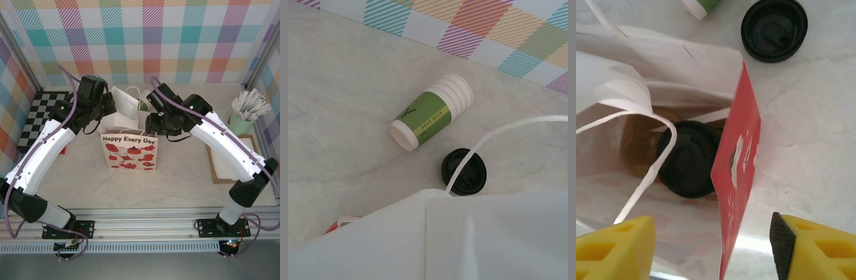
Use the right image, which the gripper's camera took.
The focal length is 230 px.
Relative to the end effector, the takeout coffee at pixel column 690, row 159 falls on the left.
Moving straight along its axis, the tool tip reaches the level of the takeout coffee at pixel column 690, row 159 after 147 millimetres.
